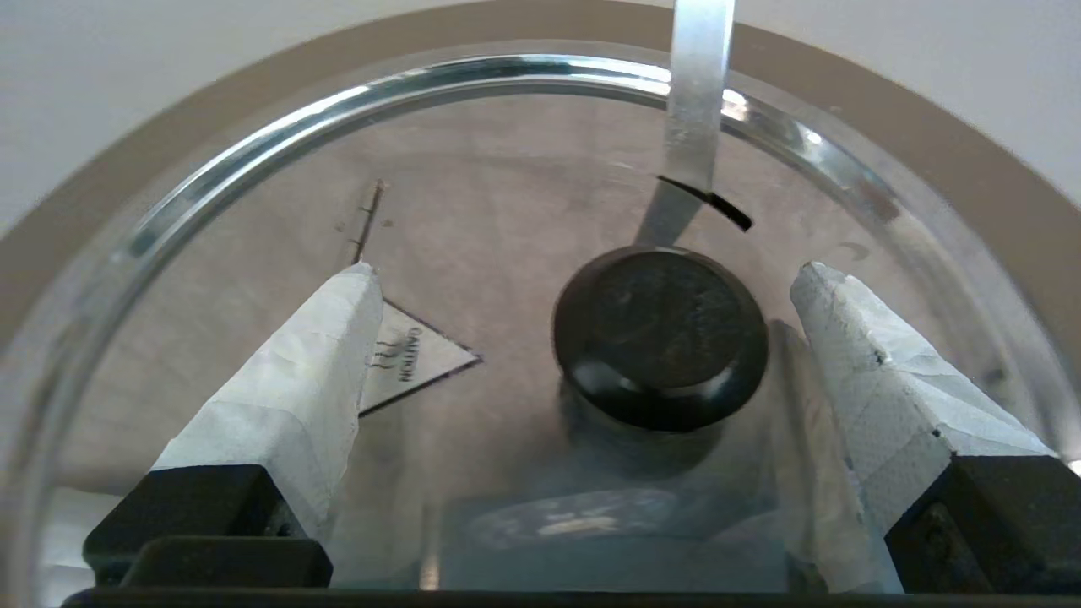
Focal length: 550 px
Query: Which one is closer up, the stainless lid or the black knob?
Result: The black knob
Query: Would you mind estimating how wide the black knob is?
Result: ~4.4 centimetres
